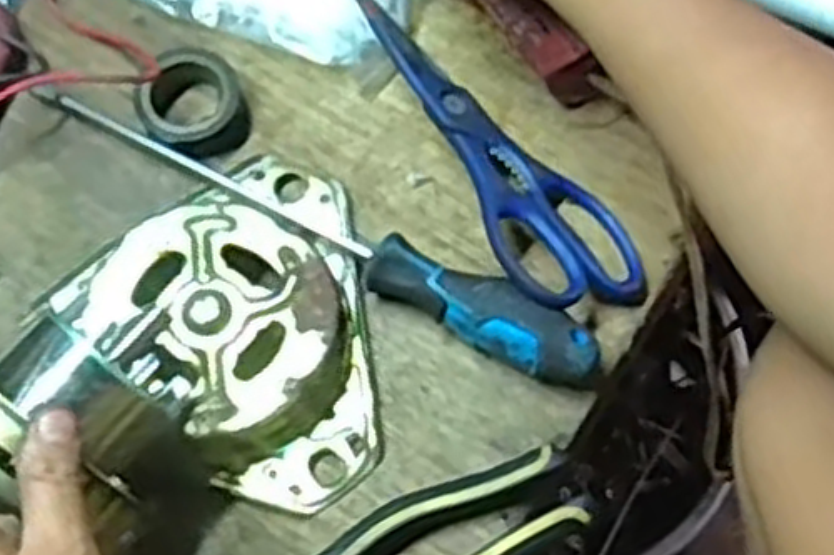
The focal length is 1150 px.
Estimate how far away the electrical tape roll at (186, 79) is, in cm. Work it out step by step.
Edge pixels: (133, 103), (249, 104)
Real size across the line of sight ~ 5.6 cm
Apparent size = sqrt((249 - 133)**2 + (104 - 103)**2) = 116 px
Depth = focal length * real size / apparent size = 1150 * 5.6 / 116 = 55.5 cm
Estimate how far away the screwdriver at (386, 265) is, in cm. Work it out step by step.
Edge pixels: (54, 93), (586, 386)
Real size across the line of sight ~ 28.6 cm
Apparent size = sqrt((586 - 54)**2 + (386 - 93)**2) = 607 px
Depth = focal length * real size / apparent size = 1150 * 28.6 / 607 = 54.2 cm
